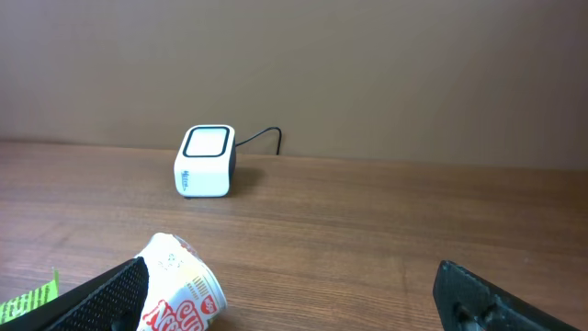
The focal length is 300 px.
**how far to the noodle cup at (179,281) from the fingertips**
approximately 16.8 cm

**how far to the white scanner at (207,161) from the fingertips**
approximately 40.9 cm

